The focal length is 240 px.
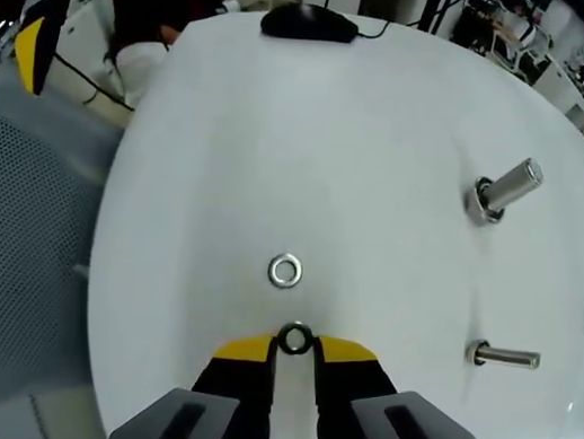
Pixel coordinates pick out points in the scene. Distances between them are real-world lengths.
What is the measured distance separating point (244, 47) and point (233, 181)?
0.169 metres

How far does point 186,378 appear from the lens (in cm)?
10.7

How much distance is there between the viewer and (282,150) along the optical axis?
0.156 metres

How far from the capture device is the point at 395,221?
0.141 metres

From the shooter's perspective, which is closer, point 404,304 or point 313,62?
point 404,304

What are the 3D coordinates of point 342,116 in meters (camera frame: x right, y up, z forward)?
(0.038, 0.079, 0.169)

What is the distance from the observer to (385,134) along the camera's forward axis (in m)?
0.164

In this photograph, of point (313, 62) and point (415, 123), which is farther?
point (313, 62)

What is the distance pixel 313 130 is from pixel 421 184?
3.35 inches

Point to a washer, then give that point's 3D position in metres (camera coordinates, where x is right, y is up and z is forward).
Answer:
(293, 337), at (0.001, -0.063, 0.117)

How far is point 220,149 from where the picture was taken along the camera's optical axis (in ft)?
0.514

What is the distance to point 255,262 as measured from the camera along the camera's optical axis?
131 millimetres

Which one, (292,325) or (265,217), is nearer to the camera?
(292,325)

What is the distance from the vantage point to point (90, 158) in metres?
0.145

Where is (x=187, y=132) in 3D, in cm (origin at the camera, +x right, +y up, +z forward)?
(-7.9, 6.8, 16.3)

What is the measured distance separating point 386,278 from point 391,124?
11.9 cm

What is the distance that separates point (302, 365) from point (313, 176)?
4.42 inches

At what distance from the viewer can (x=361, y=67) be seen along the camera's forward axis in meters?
0.194
